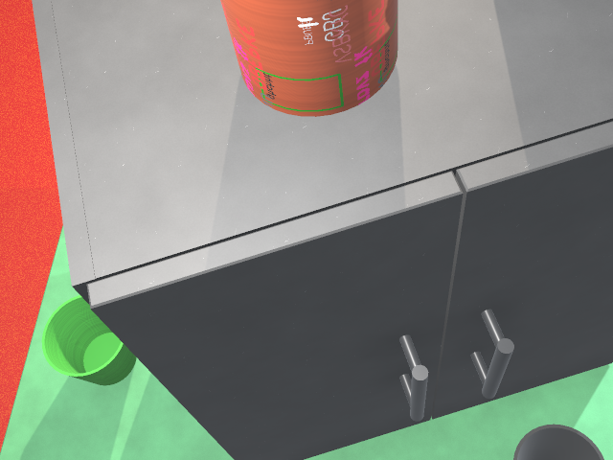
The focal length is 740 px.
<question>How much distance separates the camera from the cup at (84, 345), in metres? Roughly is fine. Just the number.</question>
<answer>0.82</answer>
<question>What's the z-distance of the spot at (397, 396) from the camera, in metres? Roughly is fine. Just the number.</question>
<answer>0.64</answer>
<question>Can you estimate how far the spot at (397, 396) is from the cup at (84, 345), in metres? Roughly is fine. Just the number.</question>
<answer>0.38</answer>
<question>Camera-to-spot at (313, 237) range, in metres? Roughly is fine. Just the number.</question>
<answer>0.36</answer>
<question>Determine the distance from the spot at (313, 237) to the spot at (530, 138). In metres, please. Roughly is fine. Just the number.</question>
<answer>0.12</answer>
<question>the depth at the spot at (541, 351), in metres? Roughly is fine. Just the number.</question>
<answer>0.65</answer>
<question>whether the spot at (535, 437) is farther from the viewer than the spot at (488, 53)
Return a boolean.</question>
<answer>true</answer>
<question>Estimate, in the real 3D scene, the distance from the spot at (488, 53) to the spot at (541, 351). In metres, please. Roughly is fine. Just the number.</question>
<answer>0.33</answer>
